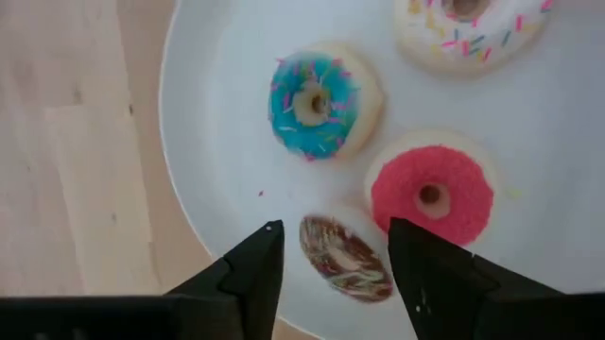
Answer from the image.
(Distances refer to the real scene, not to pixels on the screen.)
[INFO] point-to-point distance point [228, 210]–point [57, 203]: 19 centimetres
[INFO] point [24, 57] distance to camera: 22 centimetres
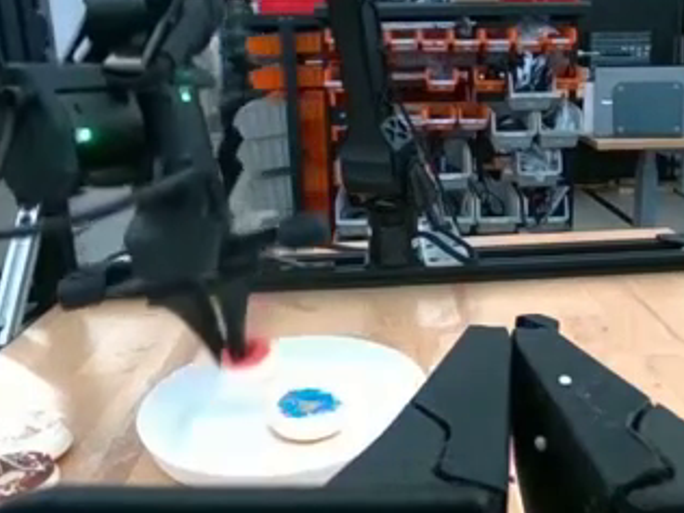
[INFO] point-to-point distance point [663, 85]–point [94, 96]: 215 centimetres
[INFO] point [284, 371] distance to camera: 54 centimetres
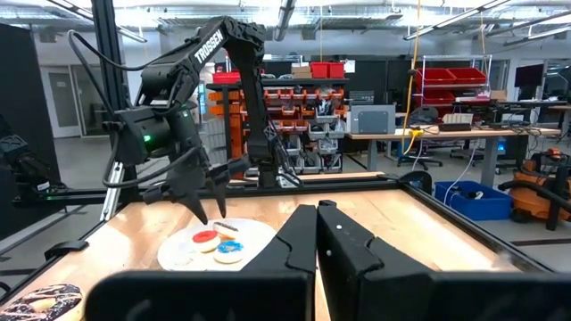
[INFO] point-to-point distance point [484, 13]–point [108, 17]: 577 centimetres
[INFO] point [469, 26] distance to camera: 479 centimetres
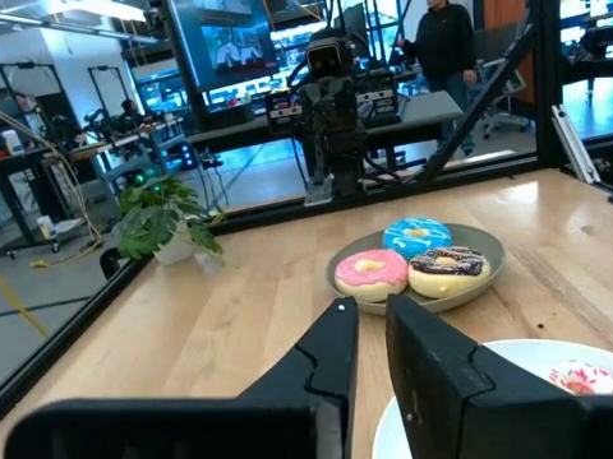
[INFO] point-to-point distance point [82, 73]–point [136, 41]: 67 centimetres
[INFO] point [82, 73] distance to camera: 452 centimetres
